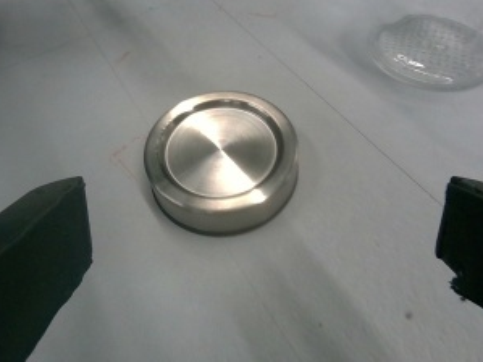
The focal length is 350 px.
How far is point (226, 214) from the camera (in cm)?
14.7
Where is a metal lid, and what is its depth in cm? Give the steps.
Location: (222, 139)
Endpoints: (146, 163), (296, 163)
Size in the image = 296 - 146 = 150 px
Real size ≈ 6.8 cm
Depth = focal length * real size / size in the image = 350 * 6.8 / 150 = 15.9 cm
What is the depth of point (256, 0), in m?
0.26
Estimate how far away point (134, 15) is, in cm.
26.1
